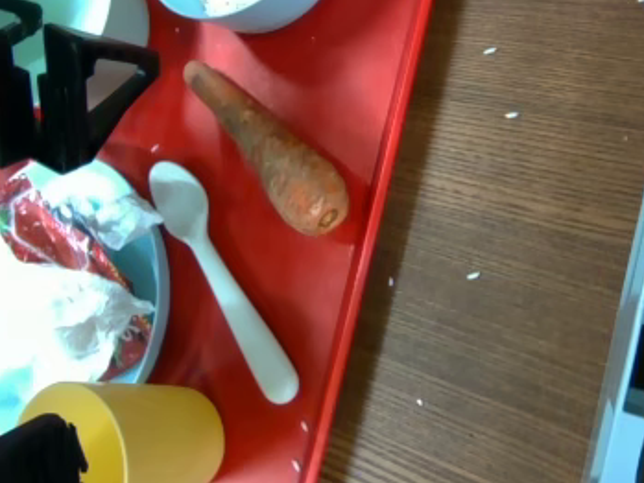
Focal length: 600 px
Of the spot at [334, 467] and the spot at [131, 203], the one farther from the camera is the spot at [131, 203].
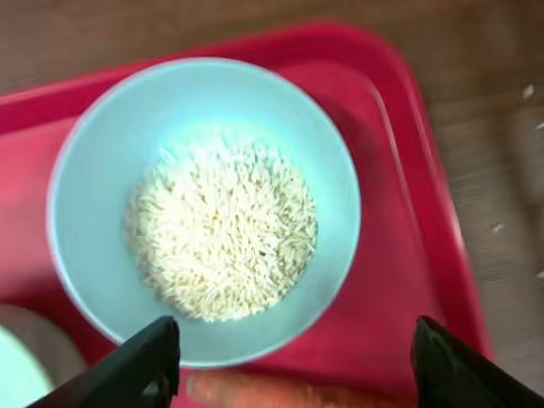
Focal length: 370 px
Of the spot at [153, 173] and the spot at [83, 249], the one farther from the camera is the spot at [153, 173].
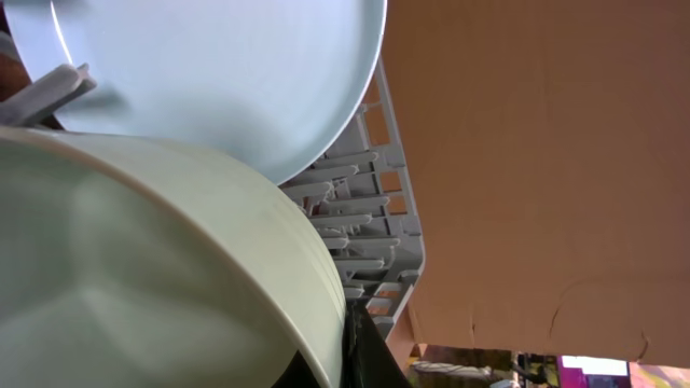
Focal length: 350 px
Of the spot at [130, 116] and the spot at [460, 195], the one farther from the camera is the spot at [460, 195].
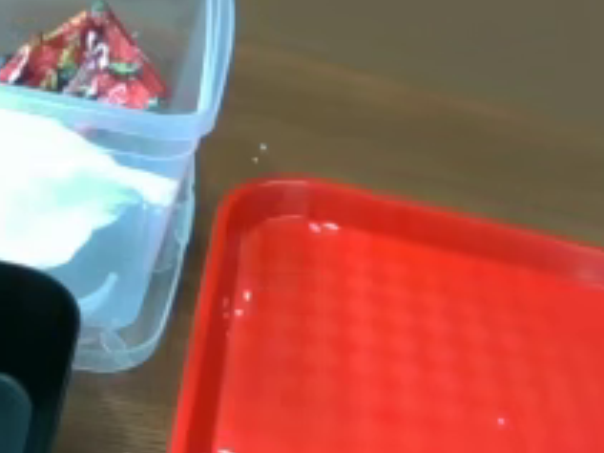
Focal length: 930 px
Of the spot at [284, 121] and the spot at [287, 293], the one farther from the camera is the spot at [284, 121].
